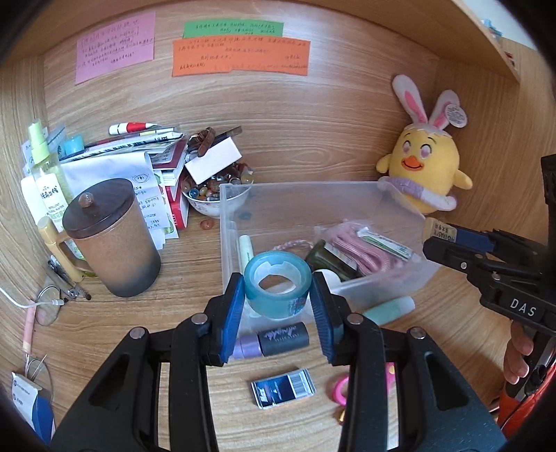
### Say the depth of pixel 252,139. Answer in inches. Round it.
13

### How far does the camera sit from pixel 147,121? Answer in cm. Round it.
26

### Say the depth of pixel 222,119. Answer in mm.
295

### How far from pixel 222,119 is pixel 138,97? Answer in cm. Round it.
14

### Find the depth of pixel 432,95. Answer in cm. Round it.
32

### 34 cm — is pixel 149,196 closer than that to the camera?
Yep

